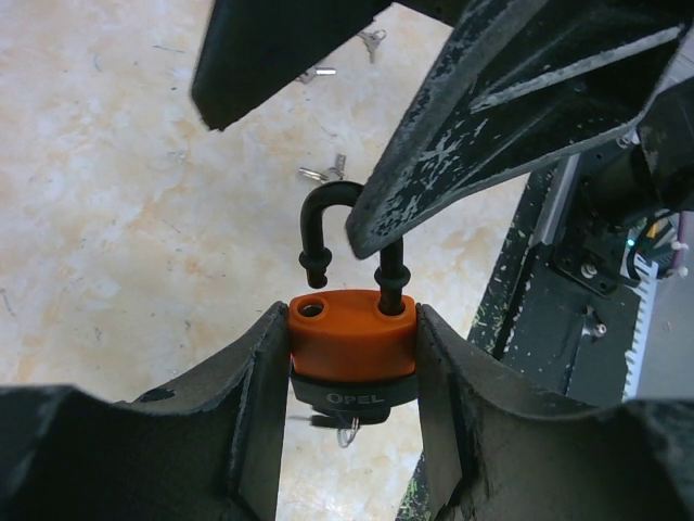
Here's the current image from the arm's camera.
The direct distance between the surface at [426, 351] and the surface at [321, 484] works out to 8.1 inches.
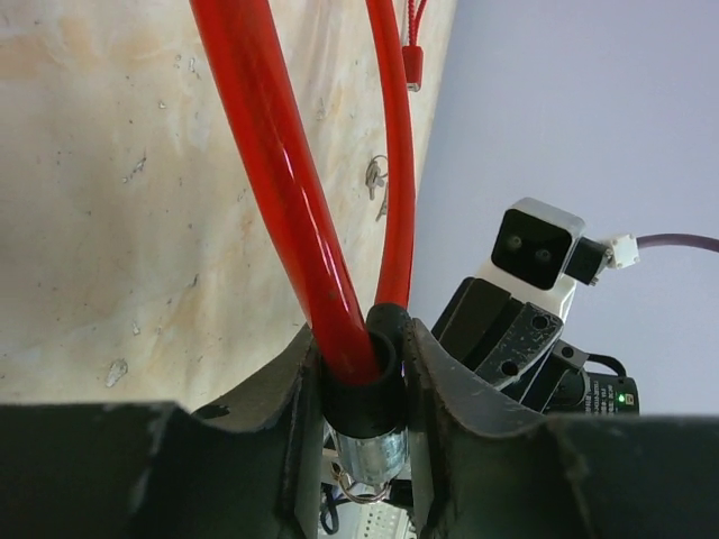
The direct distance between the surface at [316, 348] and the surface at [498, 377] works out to 4.9 inches.
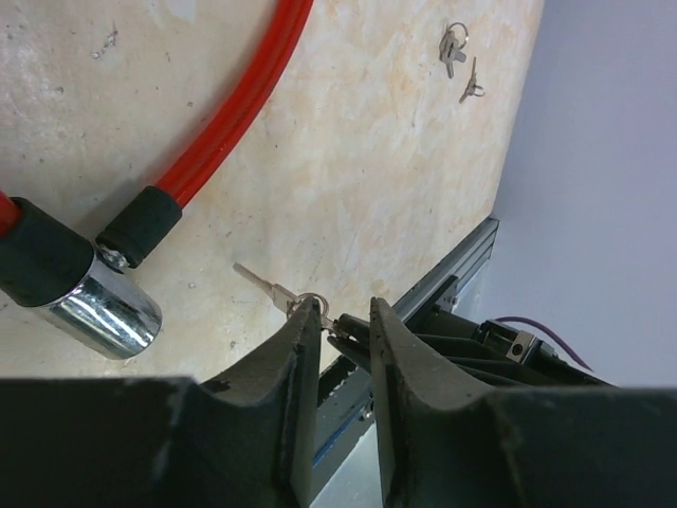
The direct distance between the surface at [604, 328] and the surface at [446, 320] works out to 14.9 inches.
